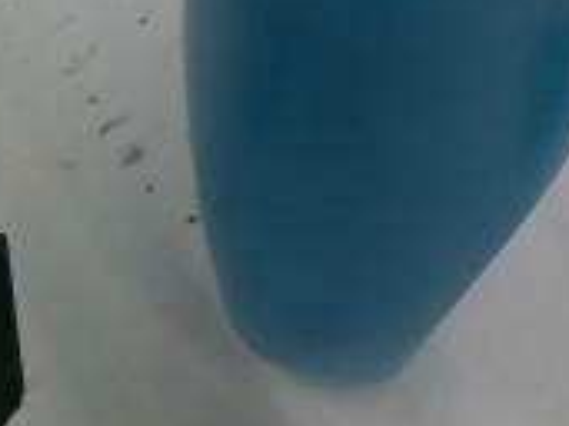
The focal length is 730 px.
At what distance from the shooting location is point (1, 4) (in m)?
0.194

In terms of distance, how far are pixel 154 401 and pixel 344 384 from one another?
0.041m

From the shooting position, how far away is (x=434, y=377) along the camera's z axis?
156mm

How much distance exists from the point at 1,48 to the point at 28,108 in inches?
0.79

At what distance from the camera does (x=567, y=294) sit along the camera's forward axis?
16.2cm

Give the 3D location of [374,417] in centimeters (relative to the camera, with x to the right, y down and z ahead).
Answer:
(1.9, 4.4, 15.3)

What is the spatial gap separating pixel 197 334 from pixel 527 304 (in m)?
0.074

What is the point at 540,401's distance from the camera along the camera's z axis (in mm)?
154

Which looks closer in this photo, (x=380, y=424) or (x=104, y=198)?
(x=380, y=424)

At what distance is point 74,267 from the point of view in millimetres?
167

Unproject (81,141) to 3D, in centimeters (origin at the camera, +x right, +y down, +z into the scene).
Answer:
(-5.0, -1.8, 17.9)

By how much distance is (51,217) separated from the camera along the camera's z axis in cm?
17.2

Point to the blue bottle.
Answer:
(374,108)

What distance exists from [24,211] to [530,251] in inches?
4.68

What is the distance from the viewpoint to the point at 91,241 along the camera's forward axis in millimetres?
169

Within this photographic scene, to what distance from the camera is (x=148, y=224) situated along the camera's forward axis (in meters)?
0.170

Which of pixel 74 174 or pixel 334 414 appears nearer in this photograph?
pixel 334 414
